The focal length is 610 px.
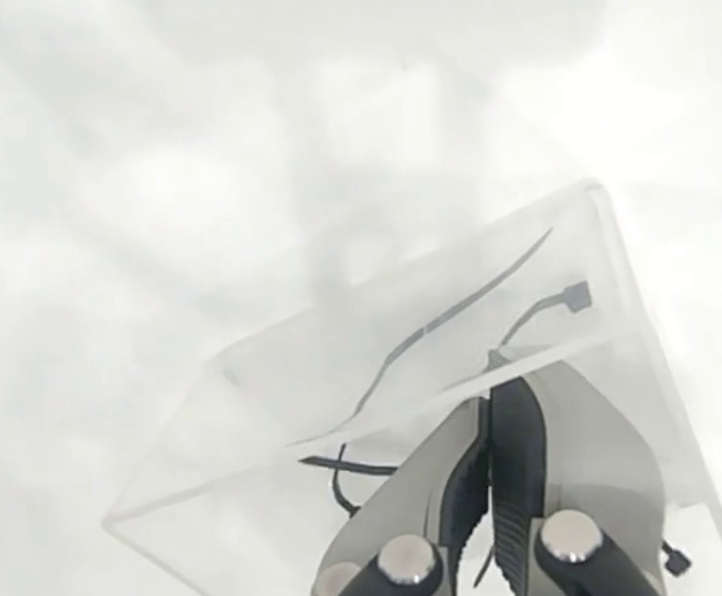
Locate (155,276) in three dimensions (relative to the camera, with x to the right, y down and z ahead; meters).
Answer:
(-0.039, -0.002, 0.132)

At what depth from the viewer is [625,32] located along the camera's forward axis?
0.291 feet

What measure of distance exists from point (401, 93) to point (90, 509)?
146 millimetres

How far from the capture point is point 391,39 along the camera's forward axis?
0.10 metres

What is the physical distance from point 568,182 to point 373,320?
0.05m

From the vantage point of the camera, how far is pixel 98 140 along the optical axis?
0.12 metres

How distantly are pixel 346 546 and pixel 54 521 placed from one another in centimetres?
13.4

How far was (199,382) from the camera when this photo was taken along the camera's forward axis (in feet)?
0.48

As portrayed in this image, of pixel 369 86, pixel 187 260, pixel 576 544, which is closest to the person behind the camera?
pixel 576 544

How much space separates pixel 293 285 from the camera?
12.6cm

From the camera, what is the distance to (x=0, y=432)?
0.17 metres

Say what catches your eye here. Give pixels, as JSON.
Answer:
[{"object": "clear box", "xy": [273, 402]}]

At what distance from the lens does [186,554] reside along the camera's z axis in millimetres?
186

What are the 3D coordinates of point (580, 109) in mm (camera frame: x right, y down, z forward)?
(36, -29, 96)

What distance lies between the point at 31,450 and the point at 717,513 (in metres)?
0.18

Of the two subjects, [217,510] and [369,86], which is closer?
[369,86]

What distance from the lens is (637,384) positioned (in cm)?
12.0

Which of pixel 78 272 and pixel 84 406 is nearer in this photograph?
pixel 78 272
